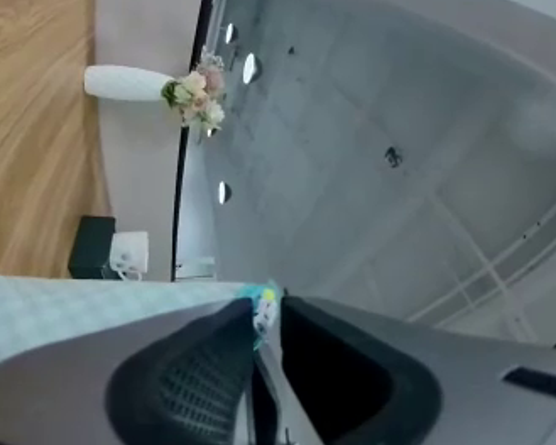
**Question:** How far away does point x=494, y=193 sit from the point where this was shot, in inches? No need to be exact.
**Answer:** I'd say 73 inches.

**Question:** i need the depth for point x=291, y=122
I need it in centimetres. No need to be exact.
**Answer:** 459 centimetres or so.

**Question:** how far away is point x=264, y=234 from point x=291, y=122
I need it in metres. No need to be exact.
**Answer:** 2.47 metres

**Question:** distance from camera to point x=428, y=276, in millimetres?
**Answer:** It's roughly 2544 millimetres from the lens.

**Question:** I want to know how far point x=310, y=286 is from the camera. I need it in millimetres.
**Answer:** Its depth is about 4464 millimetres.

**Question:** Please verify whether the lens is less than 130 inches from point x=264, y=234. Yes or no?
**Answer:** No

